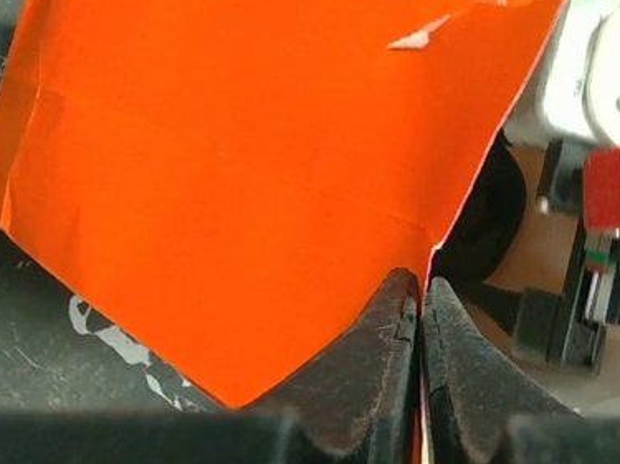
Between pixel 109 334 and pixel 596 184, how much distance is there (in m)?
0.285

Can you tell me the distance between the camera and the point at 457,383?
84mm

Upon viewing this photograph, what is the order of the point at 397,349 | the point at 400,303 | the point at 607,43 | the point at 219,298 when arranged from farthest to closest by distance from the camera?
the point at 219,298, the point at 607,43, the point at 400,303, the point at 397,349

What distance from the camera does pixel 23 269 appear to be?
0.359 meters

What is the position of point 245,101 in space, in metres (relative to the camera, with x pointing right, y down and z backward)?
(-0.016, -0.035, -0.194)

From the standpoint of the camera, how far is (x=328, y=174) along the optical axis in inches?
6.68

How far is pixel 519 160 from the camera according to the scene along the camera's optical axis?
1.087 ft

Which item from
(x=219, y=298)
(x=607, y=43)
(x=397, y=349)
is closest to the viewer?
(x=397, y=349)

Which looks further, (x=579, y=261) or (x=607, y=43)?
(x=579, y=261)

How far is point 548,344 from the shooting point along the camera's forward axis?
0.682 feet

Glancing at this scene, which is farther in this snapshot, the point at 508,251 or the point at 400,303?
the point at 508,251

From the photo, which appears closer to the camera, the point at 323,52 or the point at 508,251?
the point at 323,52

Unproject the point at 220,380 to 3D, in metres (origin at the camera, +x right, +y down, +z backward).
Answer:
(-0.021, 0.037, -0.187)

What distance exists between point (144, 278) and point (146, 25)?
0.260 feet

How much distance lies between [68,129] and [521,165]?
0.646ft

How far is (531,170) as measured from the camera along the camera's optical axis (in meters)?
0.331

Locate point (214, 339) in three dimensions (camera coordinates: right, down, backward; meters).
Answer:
(-0.024, 0.027, -0.192)

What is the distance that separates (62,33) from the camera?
27.3cm

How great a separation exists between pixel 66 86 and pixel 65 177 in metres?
0.033

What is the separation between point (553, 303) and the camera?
0.685 ft

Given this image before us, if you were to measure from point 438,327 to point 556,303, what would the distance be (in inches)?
4.61

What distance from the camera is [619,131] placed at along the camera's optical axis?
0.157m

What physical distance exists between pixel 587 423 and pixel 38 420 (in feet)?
0.084
